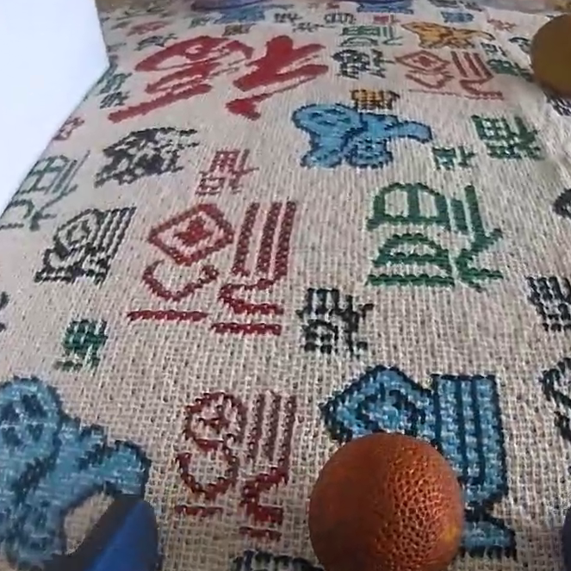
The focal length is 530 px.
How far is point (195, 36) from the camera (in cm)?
29.8
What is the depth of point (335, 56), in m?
0.264
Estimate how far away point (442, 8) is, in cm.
32.3
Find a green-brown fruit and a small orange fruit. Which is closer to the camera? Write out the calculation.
Green-brown fruit: pixel (570, 52), depth ≈ 21.4 cm
Small orange fruit: pixel (384, 499), depth ≈ 8.8 cm
Comparison: 8.8 < 21.4
Answer: small orange fruit
